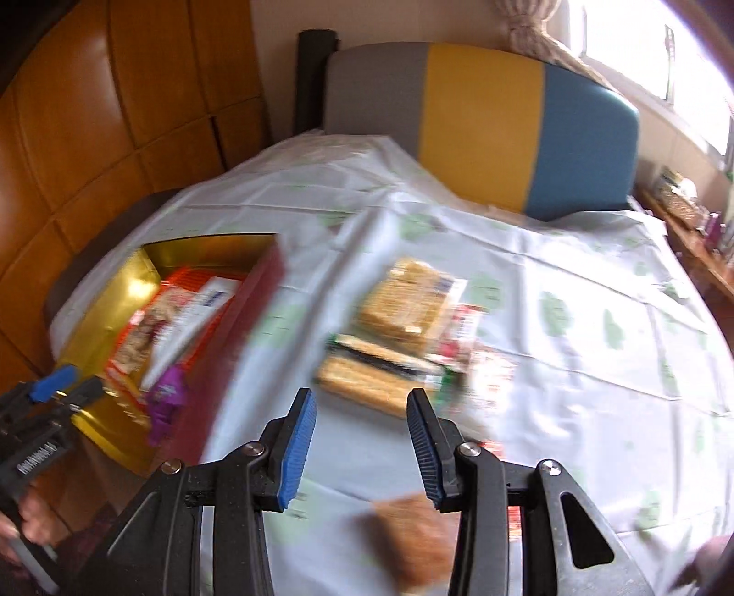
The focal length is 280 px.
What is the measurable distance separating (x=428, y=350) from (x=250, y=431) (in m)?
0.17

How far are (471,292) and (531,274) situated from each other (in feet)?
0.33

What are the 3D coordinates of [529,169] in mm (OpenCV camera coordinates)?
(522, -466, 663)

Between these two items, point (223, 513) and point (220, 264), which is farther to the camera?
point (220, 264)

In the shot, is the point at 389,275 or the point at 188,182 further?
the point at 188,182

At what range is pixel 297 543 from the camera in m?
0.15

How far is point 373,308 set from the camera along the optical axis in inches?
10.06

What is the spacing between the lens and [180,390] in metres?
0.20

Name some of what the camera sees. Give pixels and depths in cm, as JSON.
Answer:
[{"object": "brown snack", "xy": [408, 537], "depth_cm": 13.6}]

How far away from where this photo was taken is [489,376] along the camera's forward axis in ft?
0.72

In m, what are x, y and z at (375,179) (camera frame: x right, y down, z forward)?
(0.031, -0.280, 0.513)

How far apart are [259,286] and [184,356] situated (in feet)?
0.36

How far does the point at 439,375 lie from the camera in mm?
221

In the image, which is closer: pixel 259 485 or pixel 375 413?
pixel 259 485

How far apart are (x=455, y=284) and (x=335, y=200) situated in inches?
10.68

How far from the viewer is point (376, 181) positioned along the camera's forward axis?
51.0cm

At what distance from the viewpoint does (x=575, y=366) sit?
0.23 metres

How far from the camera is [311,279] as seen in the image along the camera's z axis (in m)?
0.31
